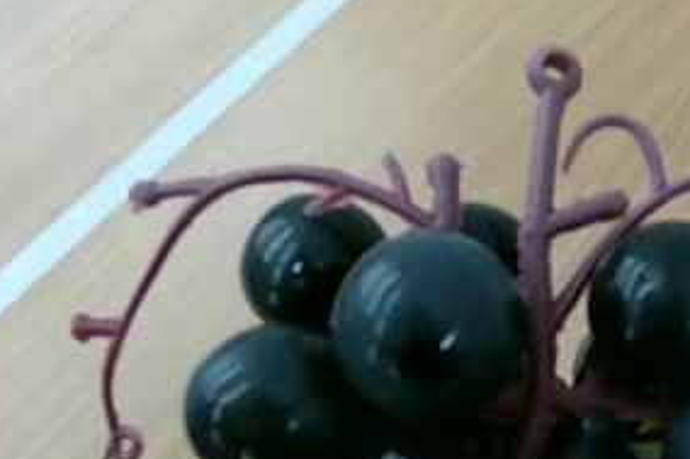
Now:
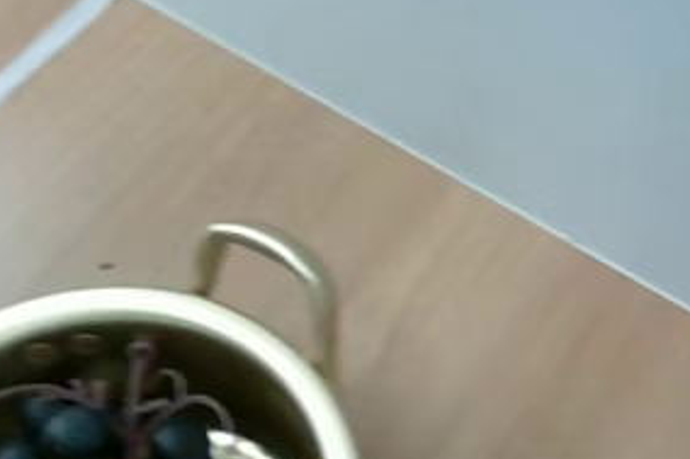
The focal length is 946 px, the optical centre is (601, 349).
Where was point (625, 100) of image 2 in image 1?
out of view
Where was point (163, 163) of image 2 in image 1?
[583, 98]
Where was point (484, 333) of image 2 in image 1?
out of view
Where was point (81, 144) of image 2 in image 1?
[468, 56]
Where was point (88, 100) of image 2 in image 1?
out of view
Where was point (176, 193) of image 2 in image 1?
[598, 148]
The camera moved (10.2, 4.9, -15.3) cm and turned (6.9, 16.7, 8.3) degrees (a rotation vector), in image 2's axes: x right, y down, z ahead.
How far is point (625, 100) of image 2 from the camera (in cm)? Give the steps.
Match in image 1: out of view, so can't triangulate
Estimated depth ~ 30.9 cm
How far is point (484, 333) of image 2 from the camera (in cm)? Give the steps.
Match in image 1: out of view, so can't triangulate
Estimated depth ~ 38.7 cm
